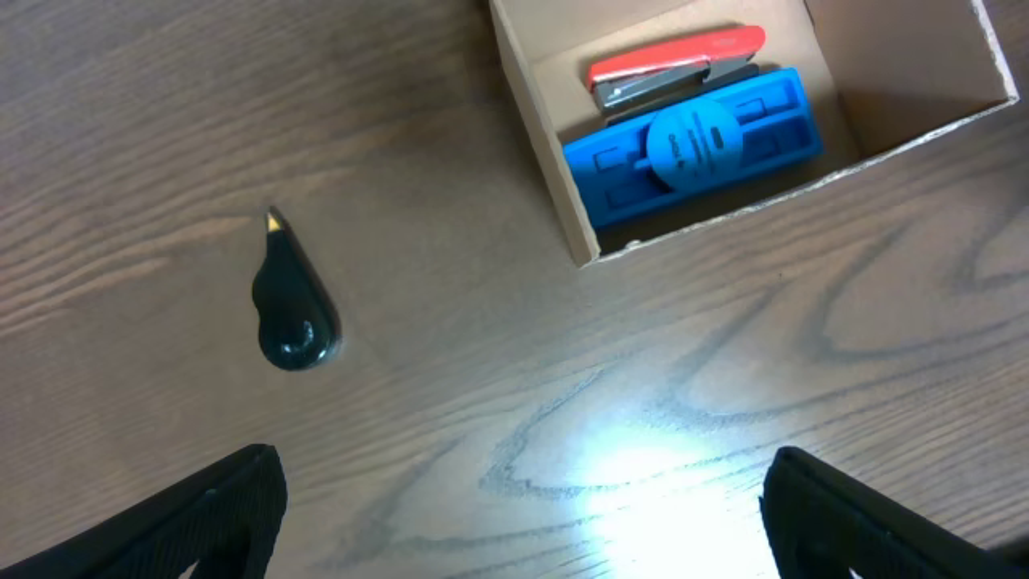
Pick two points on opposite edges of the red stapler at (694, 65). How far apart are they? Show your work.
True size ≈ 9.5 cm
Opposite edges: (591, 88), (756, 52)
Size in the image = sqrt((756 - 591)^2 + (88 - 52)^2) = 169 px
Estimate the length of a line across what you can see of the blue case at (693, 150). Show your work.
True size ≈ 5.0 cm
Opposite edges: (678, 105), (707, 190)
Size in the image = sqrt((707 - 678)^2 + (190 - 105)^2) = 90 px
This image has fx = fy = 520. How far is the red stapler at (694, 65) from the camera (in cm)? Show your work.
Depth = focal length * true size / size in the image = 520 * 9.5 / 169 = 29.2 cm
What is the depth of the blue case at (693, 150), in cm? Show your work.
Depth = focal length * true size / size in the image = 520 * 5.0 / 90 = 28.9 cm
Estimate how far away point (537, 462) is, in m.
0.323
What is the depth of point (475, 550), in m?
0.324
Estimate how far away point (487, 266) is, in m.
0.325
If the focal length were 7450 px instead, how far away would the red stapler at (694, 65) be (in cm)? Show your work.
Depth = focal length * true size / size in the image = 7450 * 9.5 / 169 = 418.8 cm
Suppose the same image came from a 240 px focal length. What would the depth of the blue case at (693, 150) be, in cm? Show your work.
Depth = focal length * true size / size in the image = 240 * 5.0 / 90 = 13.3 cm
